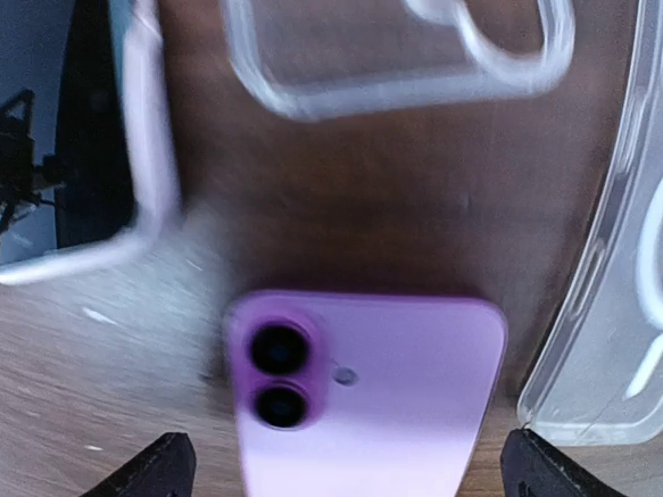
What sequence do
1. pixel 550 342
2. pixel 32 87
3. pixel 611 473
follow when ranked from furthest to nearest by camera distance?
pixel 611 473 > pixel 550 342 > pixel 32 87

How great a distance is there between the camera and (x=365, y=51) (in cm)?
7.5

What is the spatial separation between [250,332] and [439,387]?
51 millimetres

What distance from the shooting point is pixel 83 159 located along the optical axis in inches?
2.98

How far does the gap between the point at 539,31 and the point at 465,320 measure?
71mm

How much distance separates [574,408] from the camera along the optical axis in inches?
4.05

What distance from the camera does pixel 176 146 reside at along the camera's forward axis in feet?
0.27

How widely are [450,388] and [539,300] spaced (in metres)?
0.03

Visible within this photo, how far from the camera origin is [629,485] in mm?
121

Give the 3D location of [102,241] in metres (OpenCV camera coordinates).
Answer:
(-0.053, -0.002, 0.080)

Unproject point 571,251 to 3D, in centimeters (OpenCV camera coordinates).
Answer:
(6.3, 0.1, 8.9)

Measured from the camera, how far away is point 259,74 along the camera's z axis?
3.02 inches

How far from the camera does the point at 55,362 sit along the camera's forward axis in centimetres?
10.4

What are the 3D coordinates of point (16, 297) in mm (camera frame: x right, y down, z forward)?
(-104, 16, 97)

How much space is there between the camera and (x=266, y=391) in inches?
3.62

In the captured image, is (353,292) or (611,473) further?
(611,473)

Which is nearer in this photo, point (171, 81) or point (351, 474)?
point (171, 81)

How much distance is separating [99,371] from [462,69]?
131mm

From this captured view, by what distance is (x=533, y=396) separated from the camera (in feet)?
0.33

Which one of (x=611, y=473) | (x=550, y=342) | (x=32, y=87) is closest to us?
(x=32, y=87)

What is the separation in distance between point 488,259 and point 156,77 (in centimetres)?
8.9

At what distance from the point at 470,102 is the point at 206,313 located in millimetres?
82

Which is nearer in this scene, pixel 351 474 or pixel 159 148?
pixel 159 148
